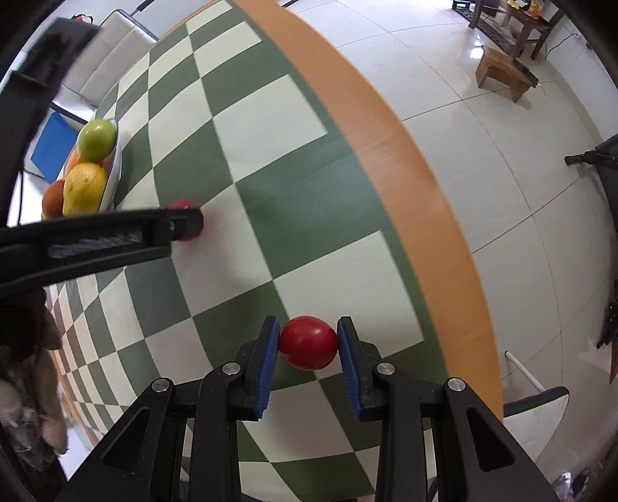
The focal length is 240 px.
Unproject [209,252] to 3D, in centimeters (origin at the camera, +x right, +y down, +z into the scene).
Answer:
(-7.3, -0.7, 16.8)

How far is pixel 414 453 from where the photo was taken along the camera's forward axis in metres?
0.040

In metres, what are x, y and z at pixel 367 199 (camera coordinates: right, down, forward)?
(0.037, -0.039, 0.140)

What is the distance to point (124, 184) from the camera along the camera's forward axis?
200mm

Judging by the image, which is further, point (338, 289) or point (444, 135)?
point (444, 135)

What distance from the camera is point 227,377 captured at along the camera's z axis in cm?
7.2

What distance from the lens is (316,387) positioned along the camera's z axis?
148 millimetres

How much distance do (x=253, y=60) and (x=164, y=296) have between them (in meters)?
0.234

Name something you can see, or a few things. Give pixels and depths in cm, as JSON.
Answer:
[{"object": "checkered table", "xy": [270, 116], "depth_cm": 15.6}, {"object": "red fruit", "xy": [308, 342], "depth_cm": 11.1}]

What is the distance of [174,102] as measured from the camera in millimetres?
184

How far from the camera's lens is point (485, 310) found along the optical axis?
121 millimetres

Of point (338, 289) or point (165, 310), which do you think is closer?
point (338, 289)

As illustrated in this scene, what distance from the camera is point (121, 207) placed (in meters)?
0.199

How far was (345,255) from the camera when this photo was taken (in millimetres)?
144

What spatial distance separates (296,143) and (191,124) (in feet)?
0.372

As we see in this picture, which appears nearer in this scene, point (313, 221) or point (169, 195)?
point (313, 221)

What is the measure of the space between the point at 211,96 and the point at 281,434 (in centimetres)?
30.3

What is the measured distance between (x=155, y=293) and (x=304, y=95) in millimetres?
208
